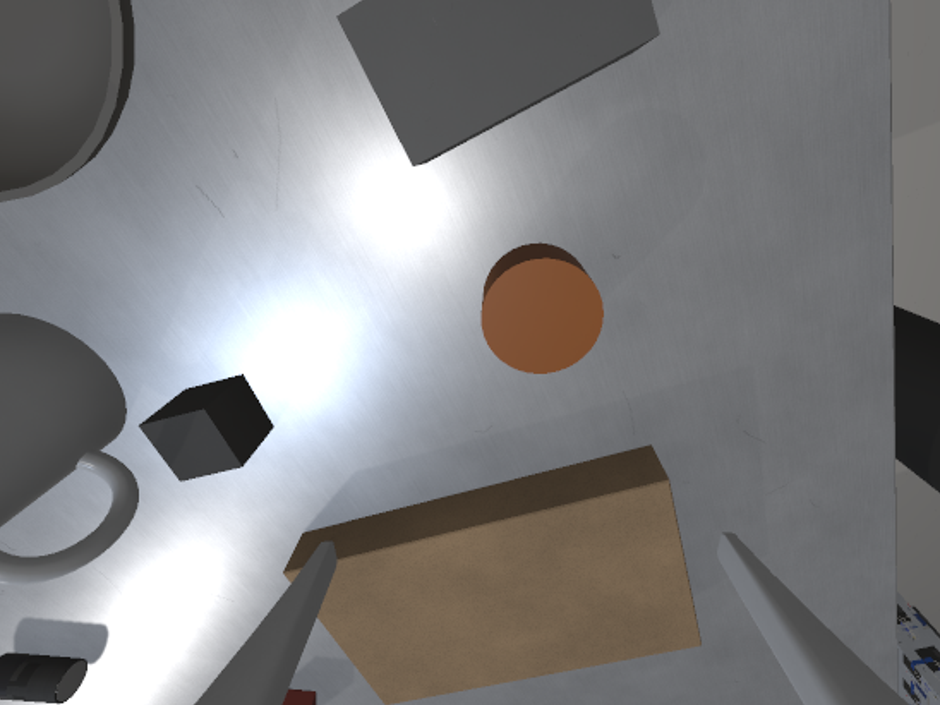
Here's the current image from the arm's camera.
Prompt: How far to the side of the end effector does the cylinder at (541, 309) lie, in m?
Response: 0.011 meters to the right.

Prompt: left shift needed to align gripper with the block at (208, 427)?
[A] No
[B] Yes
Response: [B]

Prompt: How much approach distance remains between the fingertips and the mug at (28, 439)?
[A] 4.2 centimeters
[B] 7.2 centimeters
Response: [B]

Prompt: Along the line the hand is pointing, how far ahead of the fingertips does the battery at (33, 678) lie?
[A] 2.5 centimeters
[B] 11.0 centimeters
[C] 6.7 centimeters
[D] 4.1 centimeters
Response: [B]

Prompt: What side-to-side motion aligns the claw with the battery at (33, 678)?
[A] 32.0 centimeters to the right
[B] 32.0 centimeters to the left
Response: [B]

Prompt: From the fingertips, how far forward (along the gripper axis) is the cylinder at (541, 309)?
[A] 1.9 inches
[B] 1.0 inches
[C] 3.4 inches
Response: [C]

